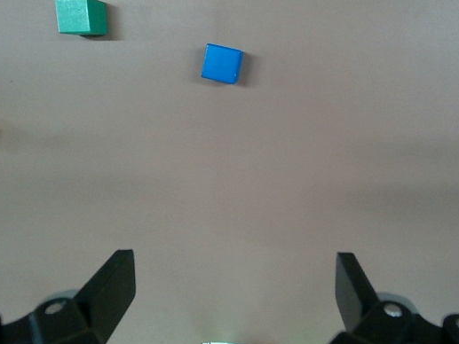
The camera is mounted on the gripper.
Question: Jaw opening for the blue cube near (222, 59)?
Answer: 5.1cm.

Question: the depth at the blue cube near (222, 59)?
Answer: 49.5cm.

